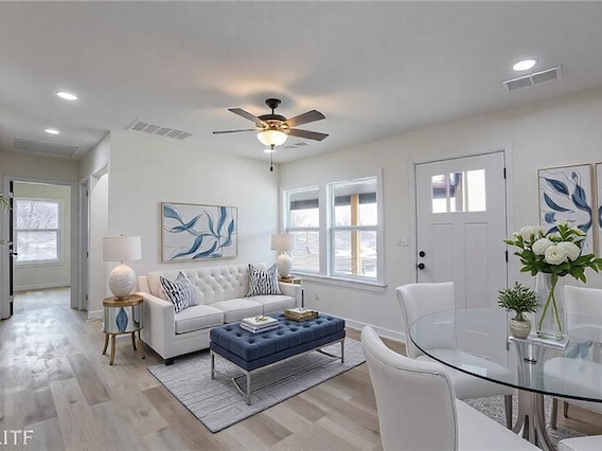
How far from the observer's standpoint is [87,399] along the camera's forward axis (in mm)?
2715

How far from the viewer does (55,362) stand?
3465 millimetres

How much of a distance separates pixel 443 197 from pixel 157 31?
324 cm

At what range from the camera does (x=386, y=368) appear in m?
1.21

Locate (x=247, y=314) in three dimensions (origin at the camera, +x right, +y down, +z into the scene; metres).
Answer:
(-0.65, 1.09, 4.06)

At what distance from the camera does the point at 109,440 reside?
2194 mm

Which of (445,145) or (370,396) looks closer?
(370,396)

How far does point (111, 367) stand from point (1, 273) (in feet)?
10.8

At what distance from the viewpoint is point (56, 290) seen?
25.1ft

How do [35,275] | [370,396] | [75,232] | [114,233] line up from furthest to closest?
[35,275]
[75,232]
[114,233]
[370,396]

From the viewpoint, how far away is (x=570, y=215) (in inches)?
116

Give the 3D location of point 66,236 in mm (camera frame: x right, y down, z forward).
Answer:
(-5677, 270, 8178)

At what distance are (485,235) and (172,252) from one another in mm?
3883

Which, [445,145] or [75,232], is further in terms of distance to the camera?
[75,232]

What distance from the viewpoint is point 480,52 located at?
229 cm

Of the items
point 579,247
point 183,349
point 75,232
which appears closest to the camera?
point 579,247

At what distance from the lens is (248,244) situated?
5.48 m

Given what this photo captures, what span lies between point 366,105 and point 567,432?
303 cm

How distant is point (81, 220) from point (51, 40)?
4383 mm

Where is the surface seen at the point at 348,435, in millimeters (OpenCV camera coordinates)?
(323, 1432, 2246)

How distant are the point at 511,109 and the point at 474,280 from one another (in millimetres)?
1812

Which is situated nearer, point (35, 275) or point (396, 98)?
point (396, 98)

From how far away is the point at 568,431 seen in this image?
220cm
